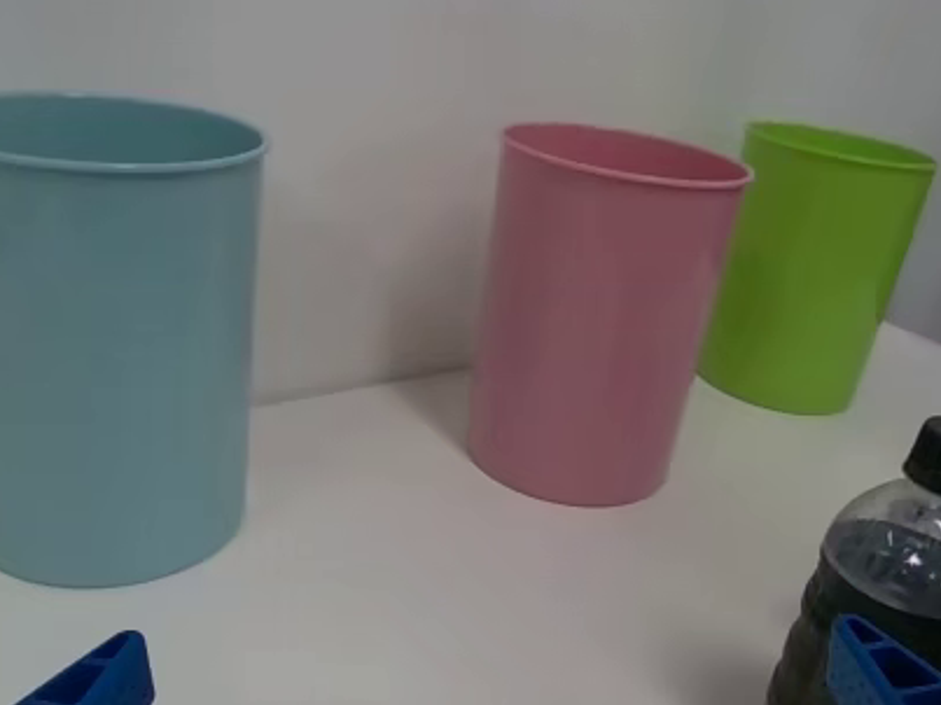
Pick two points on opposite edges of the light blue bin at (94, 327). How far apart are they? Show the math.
True size ≈ 24.6 cm
Opposite edges: (103, 96), (103, 587)
Size in pixels = 587 − 96 = 491 px
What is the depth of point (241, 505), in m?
0.502
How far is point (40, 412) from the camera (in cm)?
39.7
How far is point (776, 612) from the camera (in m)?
0.498
